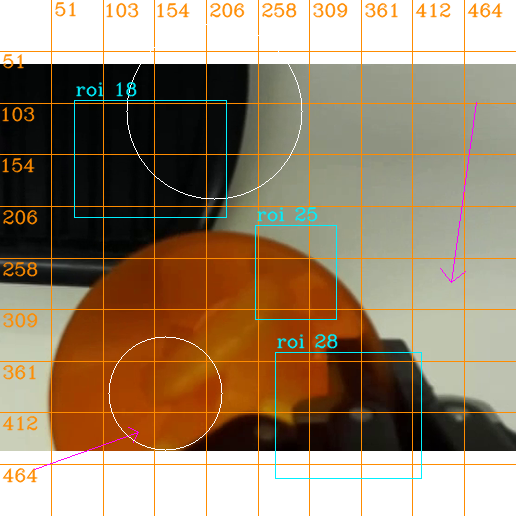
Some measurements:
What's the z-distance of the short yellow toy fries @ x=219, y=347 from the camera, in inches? Close to 7.3 inches.
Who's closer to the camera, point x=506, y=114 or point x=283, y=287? It looks like point x=283, y=287 is nearer.
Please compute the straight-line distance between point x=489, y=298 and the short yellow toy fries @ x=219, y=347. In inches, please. My estimate is 5.9 inches.
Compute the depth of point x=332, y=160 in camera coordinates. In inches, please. It's 11.2 inches away.
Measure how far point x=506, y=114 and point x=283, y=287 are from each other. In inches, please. Somewhere around 6.1 inches.
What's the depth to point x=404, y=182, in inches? It's about 11.2 inches away.
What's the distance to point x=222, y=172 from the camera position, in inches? Around 10.3 inches.
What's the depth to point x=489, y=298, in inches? The camera is 11.4 inches from point x=489, y=298.
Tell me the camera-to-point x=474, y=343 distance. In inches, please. Roughly 11.5 inches.
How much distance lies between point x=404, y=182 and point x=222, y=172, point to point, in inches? approx 3.1 inches
